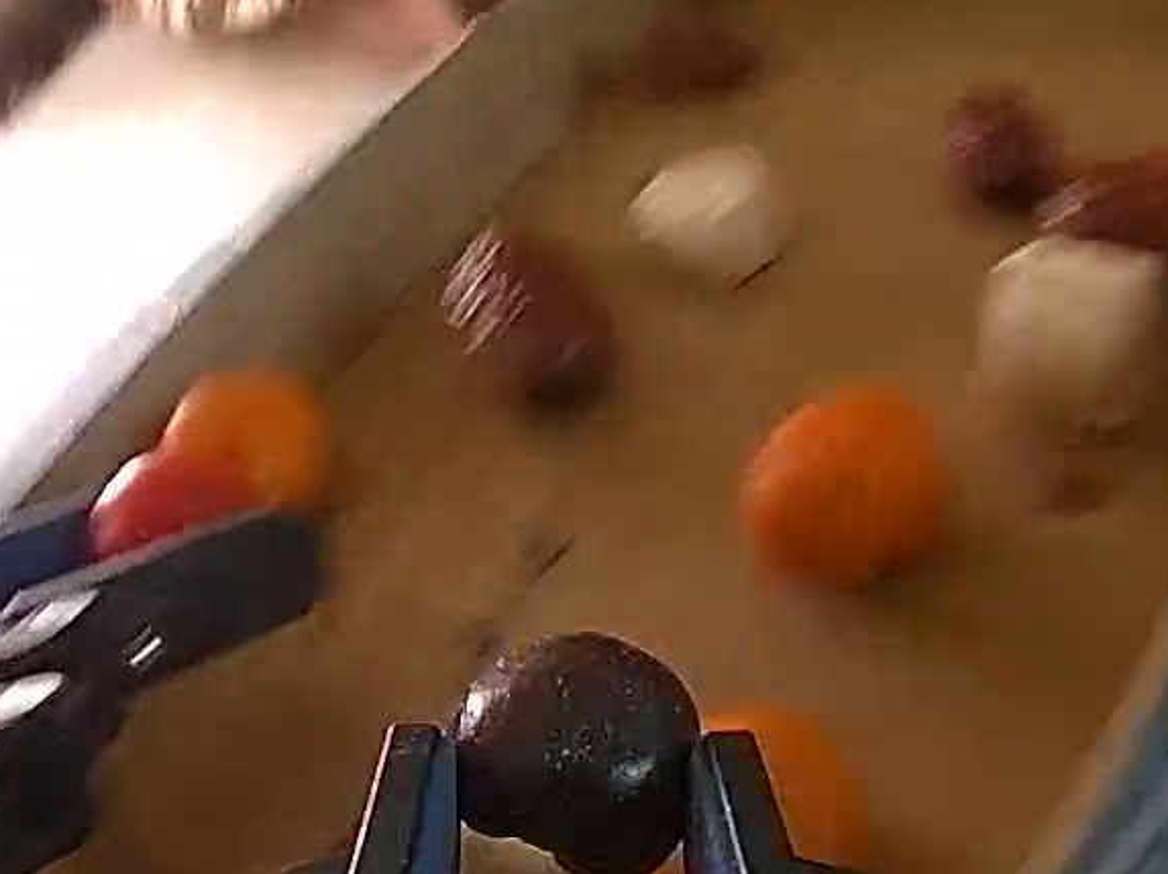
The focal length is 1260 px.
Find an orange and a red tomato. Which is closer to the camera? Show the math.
Orange: at (840, 500), depth ≈ 18.6 cm
Red tomato: at (162, 492), depth ≈ 21.5 cm
Comparison: 18.6 < 21.5
Closer to the camera: orange
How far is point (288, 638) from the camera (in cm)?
23.9
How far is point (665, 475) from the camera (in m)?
0.228
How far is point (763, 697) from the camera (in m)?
0.192
